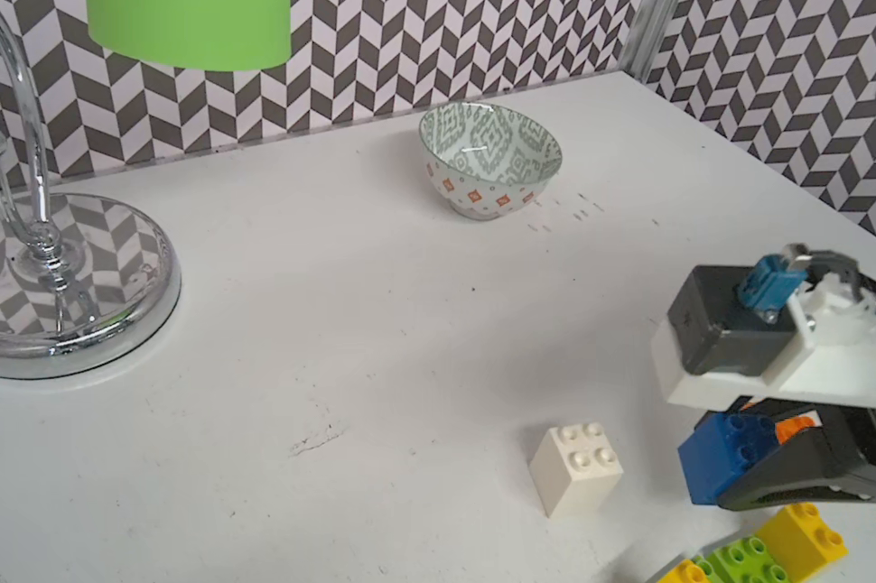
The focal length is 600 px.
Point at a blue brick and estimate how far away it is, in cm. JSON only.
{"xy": [730, 442], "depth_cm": 30.1}
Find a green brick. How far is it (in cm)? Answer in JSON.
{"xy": [742, 567], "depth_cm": 31.2}
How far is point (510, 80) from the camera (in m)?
0.676
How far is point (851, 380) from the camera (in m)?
0.220
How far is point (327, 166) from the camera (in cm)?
51.2
